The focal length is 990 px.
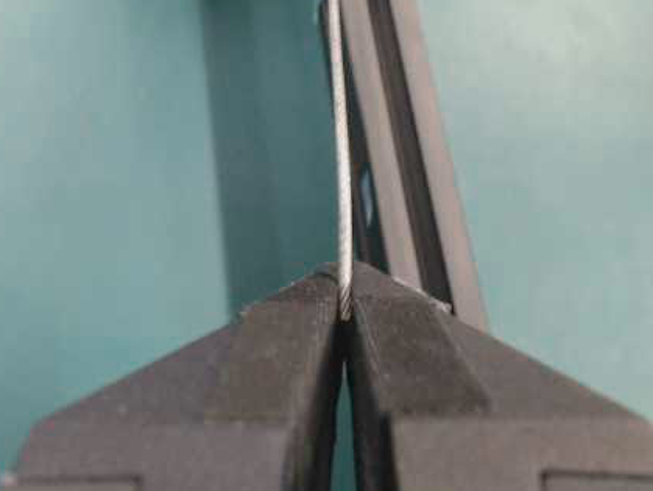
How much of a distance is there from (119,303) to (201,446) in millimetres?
165

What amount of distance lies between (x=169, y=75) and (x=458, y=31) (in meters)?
0.09

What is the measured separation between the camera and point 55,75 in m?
0.25

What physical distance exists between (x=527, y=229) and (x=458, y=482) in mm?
206

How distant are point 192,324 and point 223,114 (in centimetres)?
6.2

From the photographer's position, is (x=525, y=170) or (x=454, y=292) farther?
(x=525, y=170)

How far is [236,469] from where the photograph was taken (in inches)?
2.47

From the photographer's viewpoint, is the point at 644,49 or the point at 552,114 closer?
the point at 552,114

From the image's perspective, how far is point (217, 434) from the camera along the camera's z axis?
0.216 feet

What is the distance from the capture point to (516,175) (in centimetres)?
27.1

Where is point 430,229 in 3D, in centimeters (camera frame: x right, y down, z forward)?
(2.2, -0.3, 20.7)

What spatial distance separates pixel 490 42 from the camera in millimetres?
294

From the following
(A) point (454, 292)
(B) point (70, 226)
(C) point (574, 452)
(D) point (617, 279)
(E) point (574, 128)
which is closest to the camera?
(C) point (574, 452)

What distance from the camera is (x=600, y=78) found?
29.6 cm

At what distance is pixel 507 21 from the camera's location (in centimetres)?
30.1

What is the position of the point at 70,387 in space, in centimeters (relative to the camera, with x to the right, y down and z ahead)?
(-3.8, 2.1, 14.7)

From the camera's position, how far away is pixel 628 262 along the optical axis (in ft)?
0.86

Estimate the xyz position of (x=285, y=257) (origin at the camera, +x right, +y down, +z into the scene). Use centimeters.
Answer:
(-1.0, 0.3, 24.0)

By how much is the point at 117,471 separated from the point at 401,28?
0.19 meters

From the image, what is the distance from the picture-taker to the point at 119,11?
268 mm

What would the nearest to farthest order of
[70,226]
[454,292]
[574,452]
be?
1. [574,452]
2. [454,292]
3. [70,226]

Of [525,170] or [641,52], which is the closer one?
[525,170]

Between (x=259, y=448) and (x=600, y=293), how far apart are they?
206mm
